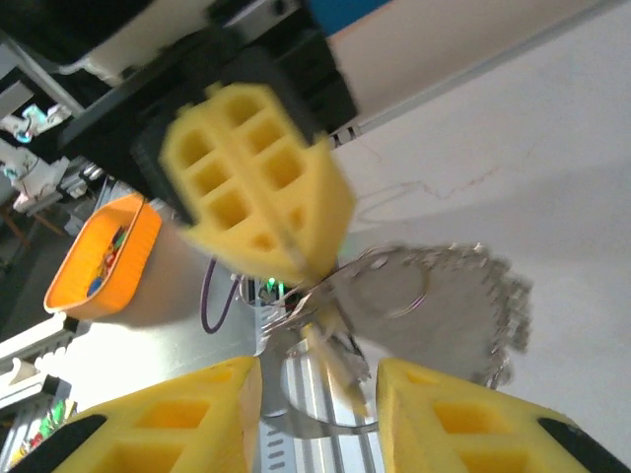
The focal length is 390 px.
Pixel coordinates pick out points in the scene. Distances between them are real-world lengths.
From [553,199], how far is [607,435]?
23.4 cm

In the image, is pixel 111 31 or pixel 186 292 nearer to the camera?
pixel 111 31

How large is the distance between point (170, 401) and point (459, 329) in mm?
94

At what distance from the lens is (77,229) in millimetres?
2712

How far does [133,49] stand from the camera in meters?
0.14

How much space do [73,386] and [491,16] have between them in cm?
90.5

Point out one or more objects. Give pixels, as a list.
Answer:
- keyring [424,294]
- brass-toned key [336,366]

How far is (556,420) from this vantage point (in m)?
0.06

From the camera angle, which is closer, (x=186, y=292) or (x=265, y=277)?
(x=265, y=277)

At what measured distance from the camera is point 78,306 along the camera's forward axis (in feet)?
2.08

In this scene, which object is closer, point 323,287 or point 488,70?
point 323,287

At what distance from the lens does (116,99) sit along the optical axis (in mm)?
131

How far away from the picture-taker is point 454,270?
118 mm

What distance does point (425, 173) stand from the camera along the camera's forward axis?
1.732ft

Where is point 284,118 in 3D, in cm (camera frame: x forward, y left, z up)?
(11.2, 0.8, 3.4)

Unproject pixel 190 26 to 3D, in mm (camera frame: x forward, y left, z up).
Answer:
(138, 44, 76)

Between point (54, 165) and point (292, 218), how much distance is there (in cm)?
135.9

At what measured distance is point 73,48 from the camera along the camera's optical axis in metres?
0.11
